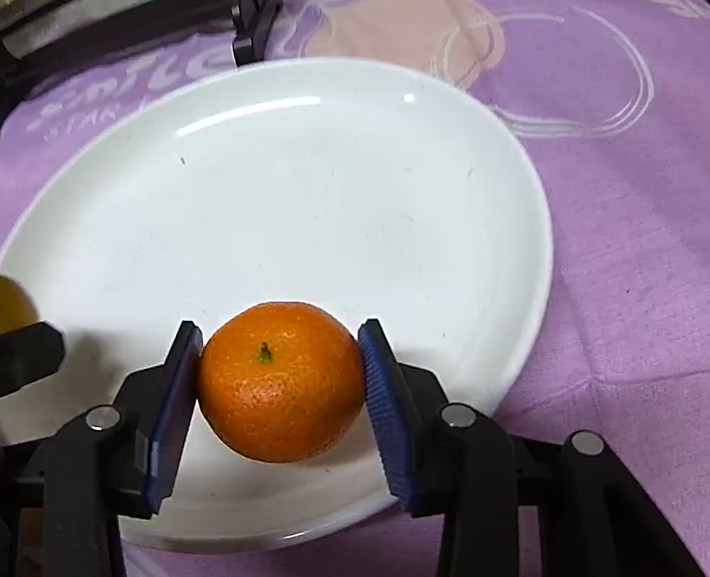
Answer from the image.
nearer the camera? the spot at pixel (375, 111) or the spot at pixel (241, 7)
the spot at pixel (375, 111)
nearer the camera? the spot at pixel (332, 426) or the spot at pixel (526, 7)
the spot at pixel (332, 426)
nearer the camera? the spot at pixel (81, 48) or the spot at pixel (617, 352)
the spot at pixel (617, 352)
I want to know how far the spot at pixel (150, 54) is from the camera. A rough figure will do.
14 inches
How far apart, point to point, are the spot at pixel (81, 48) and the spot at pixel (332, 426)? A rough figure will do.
18 inches
